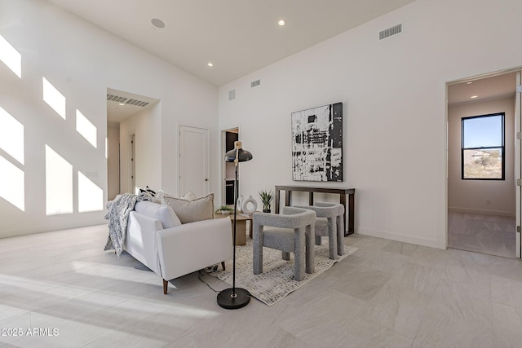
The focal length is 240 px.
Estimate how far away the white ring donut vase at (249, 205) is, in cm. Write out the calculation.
Edges: (249, 195), (249, 214)
True size ≈ 30.0 cm
Size in the image = 214 - 195 = 19 px
Depth = focal length × true size / size in the image = 240 × 30.0 / 19 = 378.9 cm
